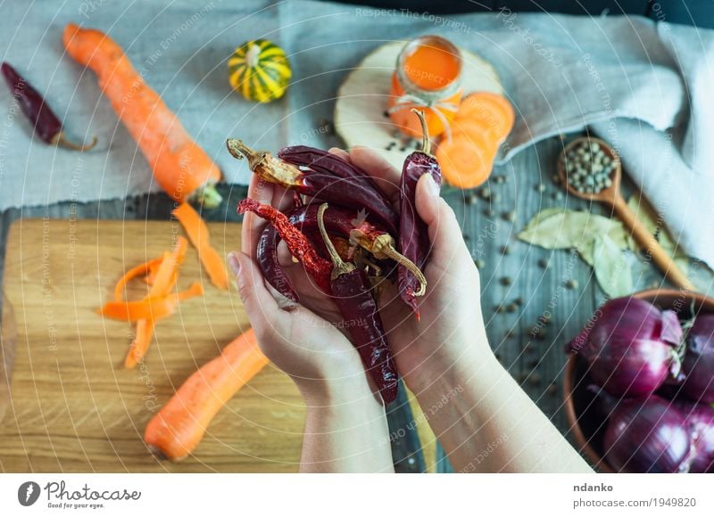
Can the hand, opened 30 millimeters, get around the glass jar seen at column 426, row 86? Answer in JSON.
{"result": false}
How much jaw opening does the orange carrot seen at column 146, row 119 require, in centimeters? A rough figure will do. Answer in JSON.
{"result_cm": 4}
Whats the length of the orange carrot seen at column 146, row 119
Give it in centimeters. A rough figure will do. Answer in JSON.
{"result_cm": 19}
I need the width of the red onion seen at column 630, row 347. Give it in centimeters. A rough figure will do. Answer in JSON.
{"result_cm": 8}
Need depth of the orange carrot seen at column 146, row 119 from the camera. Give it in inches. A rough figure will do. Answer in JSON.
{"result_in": 32}
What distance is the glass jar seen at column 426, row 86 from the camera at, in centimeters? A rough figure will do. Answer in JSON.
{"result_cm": 78}
